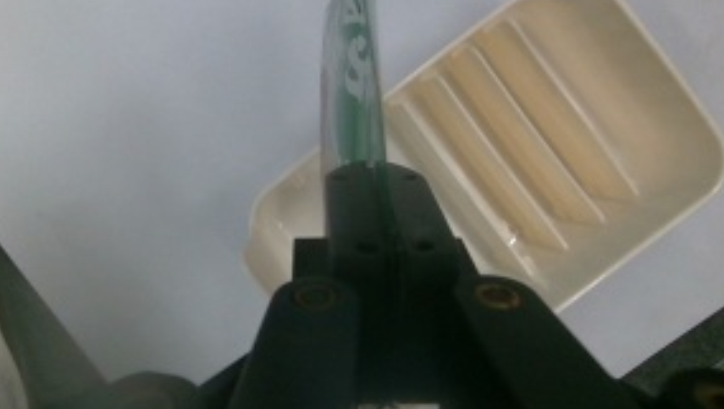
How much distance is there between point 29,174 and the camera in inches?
14.22

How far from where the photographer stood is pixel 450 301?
7.9 centimetres

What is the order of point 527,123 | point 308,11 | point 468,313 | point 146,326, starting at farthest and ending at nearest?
point 146,326 > point 308,11 > point 527,123 > point 468,313

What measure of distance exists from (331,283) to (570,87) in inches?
12.32

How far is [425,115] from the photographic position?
355mm

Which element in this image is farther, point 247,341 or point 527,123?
point 247,341

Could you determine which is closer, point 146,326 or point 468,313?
point 468,313

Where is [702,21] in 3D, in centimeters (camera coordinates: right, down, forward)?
(22.3, -12.1, 37.1)

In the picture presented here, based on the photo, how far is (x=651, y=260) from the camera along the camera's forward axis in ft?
1.282

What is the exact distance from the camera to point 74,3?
0.347 meters

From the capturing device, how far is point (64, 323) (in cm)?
37.7

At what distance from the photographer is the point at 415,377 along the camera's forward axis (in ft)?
0.282

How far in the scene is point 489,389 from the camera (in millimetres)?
65

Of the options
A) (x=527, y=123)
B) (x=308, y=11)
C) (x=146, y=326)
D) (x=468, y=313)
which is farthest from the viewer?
(x=146, y=326)

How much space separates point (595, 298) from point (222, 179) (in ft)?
0.875

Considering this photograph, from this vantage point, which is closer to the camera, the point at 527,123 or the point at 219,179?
the point at 527,123

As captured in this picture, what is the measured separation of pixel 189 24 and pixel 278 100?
0.254 ft

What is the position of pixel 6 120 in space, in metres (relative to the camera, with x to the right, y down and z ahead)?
(-0.243, -0.057, 0.356)

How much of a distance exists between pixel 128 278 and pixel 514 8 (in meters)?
0.302

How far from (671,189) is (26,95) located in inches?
15.87

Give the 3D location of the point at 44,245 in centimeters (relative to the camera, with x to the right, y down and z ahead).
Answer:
(-22.0, 2.8, 36.8)

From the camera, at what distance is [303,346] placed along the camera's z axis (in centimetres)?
6.6

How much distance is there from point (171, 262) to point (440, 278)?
0.324m
